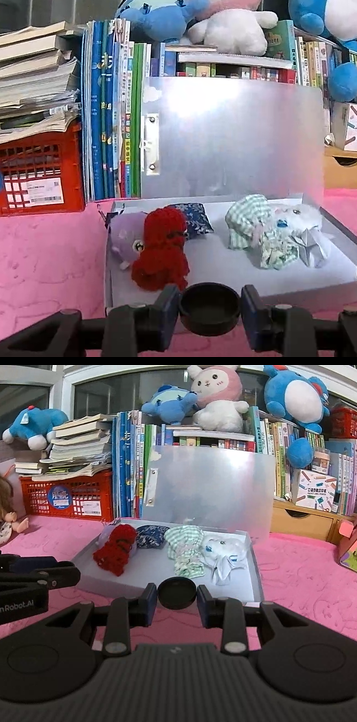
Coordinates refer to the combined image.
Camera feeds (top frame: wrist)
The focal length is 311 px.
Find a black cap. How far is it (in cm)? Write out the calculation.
Pixel: (210, 309)
Opposite edges: (209, 282), (209, 336)
Size in pixels = 336 - 282 = 54 px
Actual size ≈ 2.6 cm
Distance from the camera = focal length * actual size / size in pixels = 311 * 2.6 / 54 = 15.0 cm
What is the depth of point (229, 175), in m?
0.500
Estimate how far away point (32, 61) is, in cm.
35.0
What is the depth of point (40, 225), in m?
0.410
